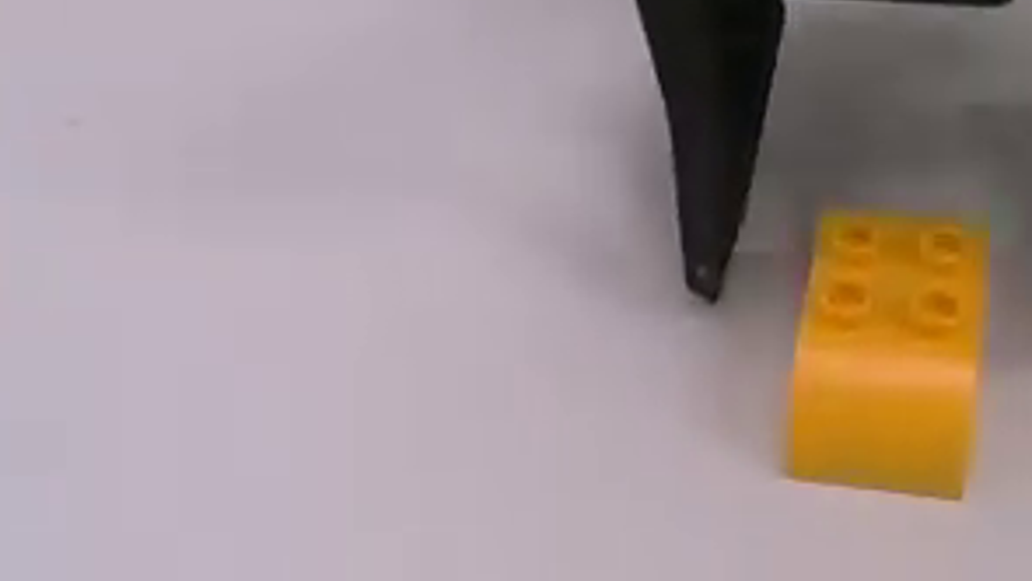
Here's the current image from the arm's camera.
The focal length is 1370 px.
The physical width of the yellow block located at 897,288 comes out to 31 mm.
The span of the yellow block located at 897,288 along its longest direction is 52 mm.
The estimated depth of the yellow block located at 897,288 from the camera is 247 mm.
